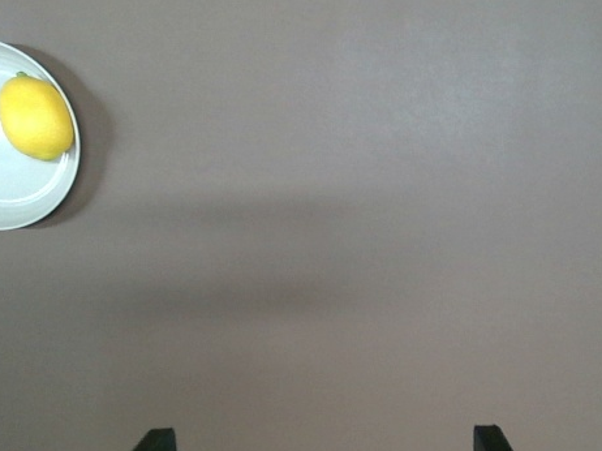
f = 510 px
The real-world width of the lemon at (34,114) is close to 6.6 centimetres.
